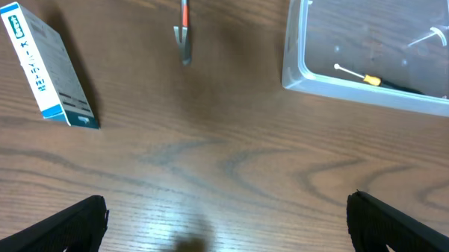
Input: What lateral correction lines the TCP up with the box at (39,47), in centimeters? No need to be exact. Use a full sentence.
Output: Lining my fingers up with the box at (39,47) takes a sideways move of 21 cm left.
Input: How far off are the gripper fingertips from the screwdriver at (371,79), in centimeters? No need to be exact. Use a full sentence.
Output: The screwdriver at (371,79) is located 38 cm from the end effector's fingertips.
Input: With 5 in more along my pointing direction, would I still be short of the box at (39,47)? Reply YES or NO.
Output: YES
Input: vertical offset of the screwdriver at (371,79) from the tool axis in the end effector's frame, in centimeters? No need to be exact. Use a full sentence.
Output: The TCP, moving up or down in the gripper frame to center on the screwdriver at (371,79), needs to go 4 cm down.
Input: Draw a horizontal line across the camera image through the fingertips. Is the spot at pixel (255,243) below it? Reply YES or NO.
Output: YES.
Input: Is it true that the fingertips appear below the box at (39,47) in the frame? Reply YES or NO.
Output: YES.
